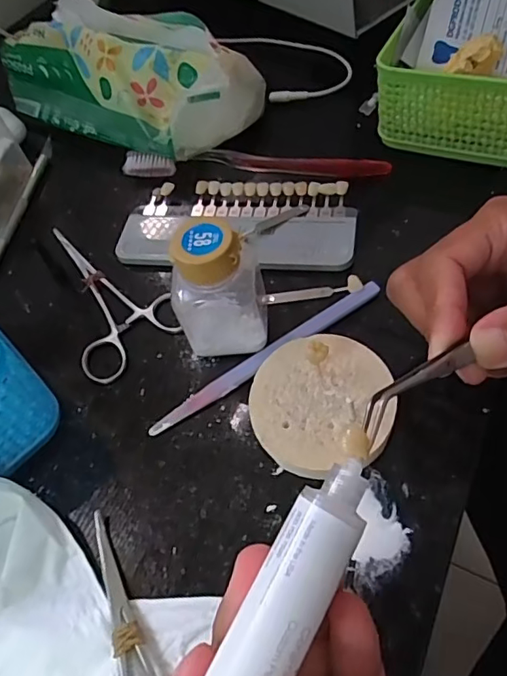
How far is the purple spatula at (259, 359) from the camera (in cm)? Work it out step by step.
Endpoints: (149, 434), (377, 284)
Actual size ≈ 14.2 cm
Apparent size = √((377 − 149)² + (434 − 284)²) = 273 px
Focal length ≈ 520 px
Distance = focal length × actual size / apparent size = 520 × 14.2 / 273 = 27.0 cm
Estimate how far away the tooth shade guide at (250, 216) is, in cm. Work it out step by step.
Endpoints: (123, 224), (356, 227)
Actual size ≈ 14.6 cm
Apparent size = √((356 − 123)² + (227 − 224)²) = 233 px
Distance = focal length × actual size / apparent size = 520 × 14.6 / 233 = 32.6 cm
